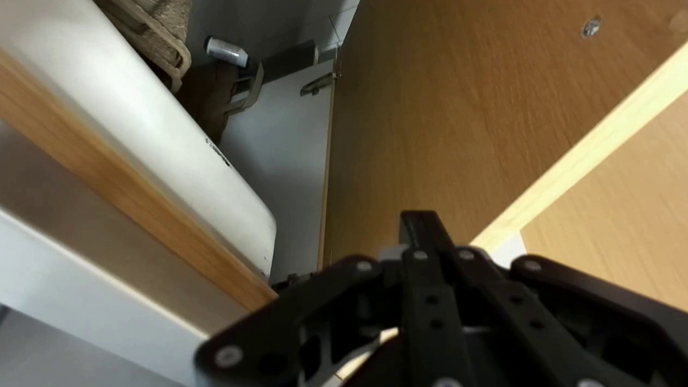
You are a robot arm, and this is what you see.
Q: In terms of distance to the camera, which is greater: the surface at (x=301, y=215) or the surface at (x=279, y=287)?
A: That would be the surface at (x=301, y=215).
Q: Estimate the camera's range to the surface at (x=203, y=49).
A: About 103.3 cm.
Q: Tell me: the surface at (x=660, y=154) or the surface at (x=376, y=268), which is nearer the camera?
A: Going with the surface at (x=376, y=268).
Q: If I'm looking through this camera, how far away is the surface at (x=330, y=14)?
A: Approximately 98.3 cm.
Q: how far away is the surface at (x=294, y=28) from the camera in this shot
A: The depth is 101.0 cm.
Q: How far from the surface at (x=279, y=287) is the surface at (x=294, y=28)?
A: Around 72.3 cm.
